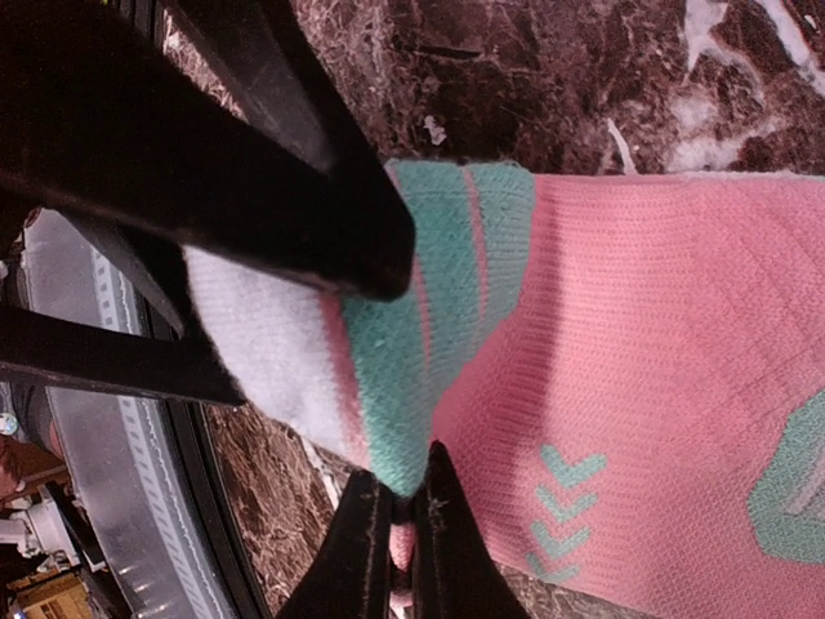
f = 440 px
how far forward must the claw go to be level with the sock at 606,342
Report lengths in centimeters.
Approx. 1.2cm
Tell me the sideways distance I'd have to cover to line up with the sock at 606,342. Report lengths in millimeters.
38mm right
